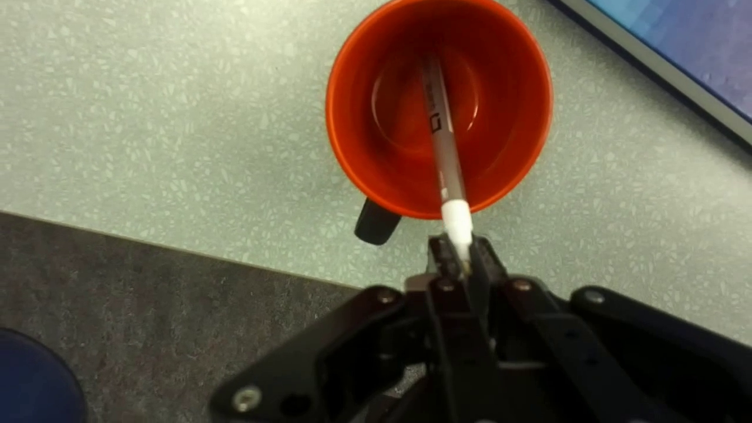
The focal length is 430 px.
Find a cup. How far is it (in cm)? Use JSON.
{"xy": [468, 31], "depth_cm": 18.6}
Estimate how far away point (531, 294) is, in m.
0.124
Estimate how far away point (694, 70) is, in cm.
20.5
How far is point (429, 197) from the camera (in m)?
0.201
